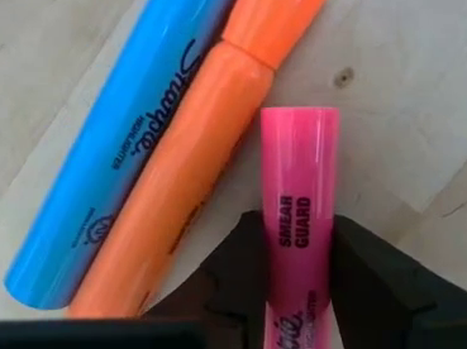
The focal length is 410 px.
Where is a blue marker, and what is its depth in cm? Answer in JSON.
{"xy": [184, 13], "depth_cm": 8.3}
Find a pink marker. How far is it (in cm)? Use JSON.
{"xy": [299, 129], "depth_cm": 8.3}
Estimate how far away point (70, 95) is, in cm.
9.5
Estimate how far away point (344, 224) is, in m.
0.10
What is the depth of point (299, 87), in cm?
9.4
